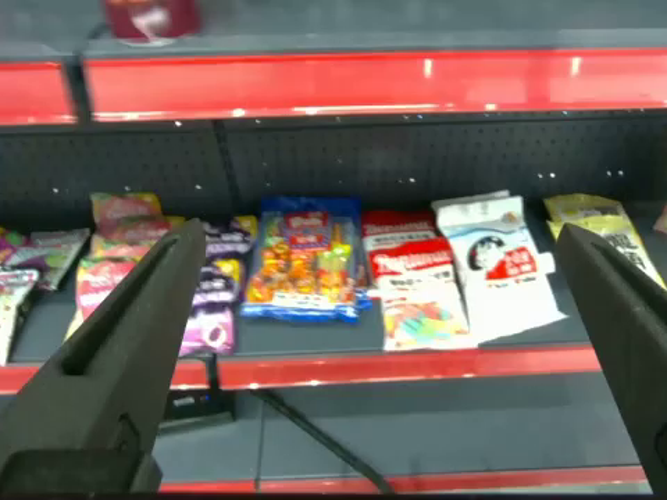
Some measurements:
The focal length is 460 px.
far object the surface at (405,385) vs the snack bags at (309,257): surface at (405,385)
far object the surface at (7,265) vs the surface at (271,404): surface at (271,404)
far object the surface at (485,128) vs the surface at (284,450): surface at (284,450)
far object the surface at (427,427) vs the surface at (327,329): surface at (427,427)
